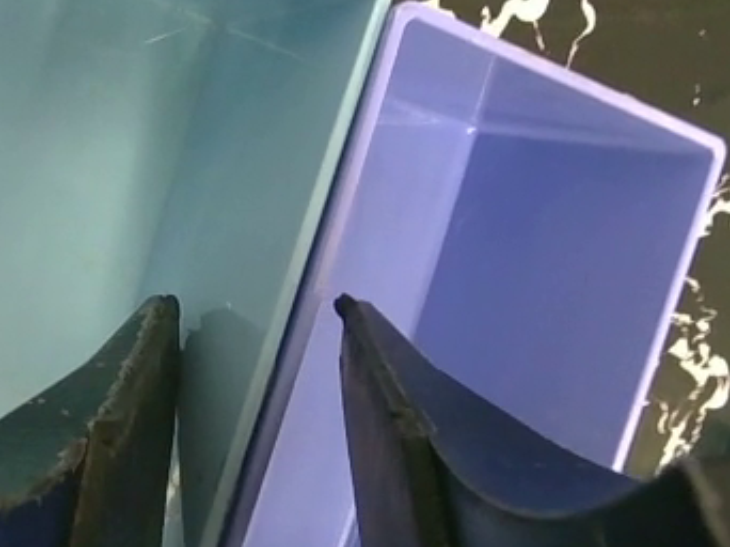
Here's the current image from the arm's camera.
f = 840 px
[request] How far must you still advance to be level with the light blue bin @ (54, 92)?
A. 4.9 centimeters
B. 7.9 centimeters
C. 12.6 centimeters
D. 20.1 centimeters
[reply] A. 4.9 centimeters
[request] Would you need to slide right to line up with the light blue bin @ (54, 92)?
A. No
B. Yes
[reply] A. No
